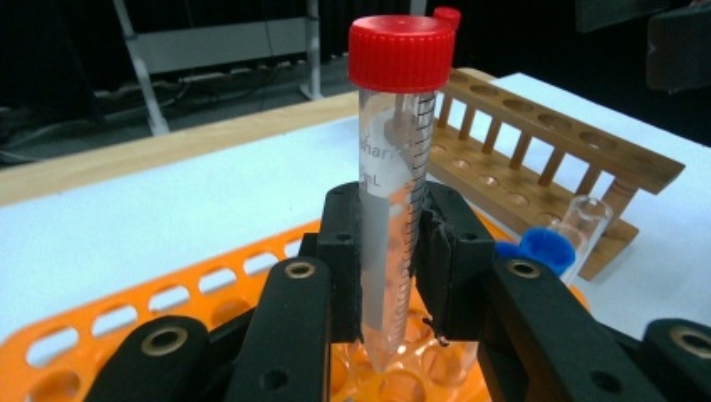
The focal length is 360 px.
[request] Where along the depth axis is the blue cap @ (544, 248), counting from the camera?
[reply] Around 11.2 centimeters.
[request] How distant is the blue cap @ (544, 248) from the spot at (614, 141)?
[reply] Somewhere around 16.8 centimeters.
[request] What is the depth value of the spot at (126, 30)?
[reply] 129.5 centimeters from the camera.
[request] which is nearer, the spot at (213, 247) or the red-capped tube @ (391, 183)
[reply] The red-capped tube @ (391, 183), it seems.
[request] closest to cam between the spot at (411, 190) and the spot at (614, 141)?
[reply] The nearer one is the spot at (411, 190).
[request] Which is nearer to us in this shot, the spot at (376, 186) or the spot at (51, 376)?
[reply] Should be the spot at (376, 186).
